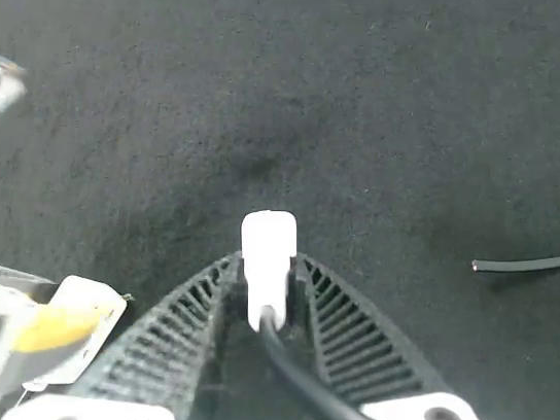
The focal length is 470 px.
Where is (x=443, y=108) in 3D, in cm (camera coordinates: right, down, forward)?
(8.6, -5.3, 24.3)

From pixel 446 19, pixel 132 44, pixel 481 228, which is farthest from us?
pixel 132 44

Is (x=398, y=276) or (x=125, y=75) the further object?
(x=125, y=75)

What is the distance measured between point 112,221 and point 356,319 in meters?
0.19

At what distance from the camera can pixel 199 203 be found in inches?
10.04

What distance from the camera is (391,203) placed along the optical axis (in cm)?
23.6

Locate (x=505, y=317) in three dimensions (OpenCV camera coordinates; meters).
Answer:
(0.103, 0.049, 0.214)

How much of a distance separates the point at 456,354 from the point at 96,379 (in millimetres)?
175

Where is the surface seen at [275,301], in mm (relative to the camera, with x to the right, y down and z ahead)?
(-1, 24, 123)

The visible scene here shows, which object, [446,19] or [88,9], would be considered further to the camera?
[88,9]

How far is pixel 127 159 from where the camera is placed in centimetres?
27.0

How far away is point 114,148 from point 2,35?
125 mm

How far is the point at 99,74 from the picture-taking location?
0.948ft

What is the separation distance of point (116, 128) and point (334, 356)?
227 millimetres

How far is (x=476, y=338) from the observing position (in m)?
0.21

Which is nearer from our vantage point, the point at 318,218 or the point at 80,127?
the point at 318,218

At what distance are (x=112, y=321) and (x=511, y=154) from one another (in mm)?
213

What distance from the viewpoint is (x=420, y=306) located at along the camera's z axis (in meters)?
0.22

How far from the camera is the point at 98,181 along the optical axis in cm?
27.0

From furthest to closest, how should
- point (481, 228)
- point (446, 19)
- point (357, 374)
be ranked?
1. point (446, 19)
2. point (481, 228)
3. point (357, 374)

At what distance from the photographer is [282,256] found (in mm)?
127

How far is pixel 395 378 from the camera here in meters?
0.09

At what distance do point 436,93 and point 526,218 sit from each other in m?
0.08
